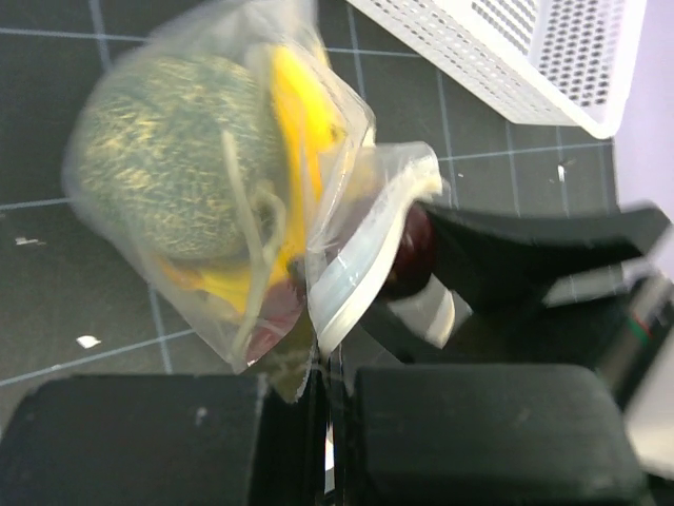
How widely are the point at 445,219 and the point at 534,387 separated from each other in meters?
0.152

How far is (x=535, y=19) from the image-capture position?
20.15 inches

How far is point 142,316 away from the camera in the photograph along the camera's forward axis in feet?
0.970

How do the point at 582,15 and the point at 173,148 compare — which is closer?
the point at 173,148

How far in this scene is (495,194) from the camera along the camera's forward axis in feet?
1.594

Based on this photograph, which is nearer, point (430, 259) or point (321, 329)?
point (321, 329)

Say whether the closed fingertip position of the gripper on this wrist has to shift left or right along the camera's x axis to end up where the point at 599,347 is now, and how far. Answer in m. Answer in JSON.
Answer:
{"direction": "right", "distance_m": 0.081}

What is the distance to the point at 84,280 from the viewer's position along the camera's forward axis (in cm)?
27.7

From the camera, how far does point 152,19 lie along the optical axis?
296mm

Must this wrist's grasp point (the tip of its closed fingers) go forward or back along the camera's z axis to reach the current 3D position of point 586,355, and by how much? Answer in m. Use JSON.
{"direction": "back", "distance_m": 0.026}

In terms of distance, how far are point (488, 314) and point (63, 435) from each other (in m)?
0.181

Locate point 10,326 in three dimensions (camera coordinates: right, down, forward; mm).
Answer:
(-206, 45, 257)

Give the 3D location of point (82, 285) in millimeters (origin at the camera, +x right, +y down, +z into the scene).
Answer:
(-172, 20, 277)

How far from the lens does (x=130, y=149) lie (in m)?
0.194

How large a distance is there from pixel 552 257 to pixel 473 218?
0.037 m

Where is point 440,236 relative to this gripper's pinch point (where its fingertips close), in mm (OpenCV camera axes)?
(50, -27, 38)

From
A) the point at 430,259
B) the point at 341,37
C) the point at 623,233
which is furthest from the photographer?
the point at 341,37

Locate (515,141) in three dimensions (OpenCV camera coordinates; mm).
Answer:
(217, -139, 504)

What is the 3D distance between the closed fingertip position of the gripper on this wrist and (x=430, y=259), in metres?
0.060

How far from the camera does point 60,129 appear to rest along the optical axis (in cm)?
26.9

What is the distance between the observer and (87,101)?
10.90 inches

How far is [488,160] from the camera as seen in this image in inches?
18.85

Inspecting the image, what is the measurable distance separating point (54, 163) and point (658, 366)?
328mm

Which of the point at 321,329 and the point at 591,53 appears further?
the point at 591,53

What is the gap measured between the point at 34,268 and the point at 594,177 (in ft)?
2.198

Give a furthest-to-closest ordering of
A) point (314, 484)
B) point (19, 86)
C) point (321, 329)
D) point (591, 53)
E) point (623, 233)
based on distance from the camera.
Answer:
point (591, 53)
point (19, 86)
point (623, 233)
point (321, 329)
point (314, 484)

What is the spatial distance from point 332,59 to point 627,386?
0.347 metres
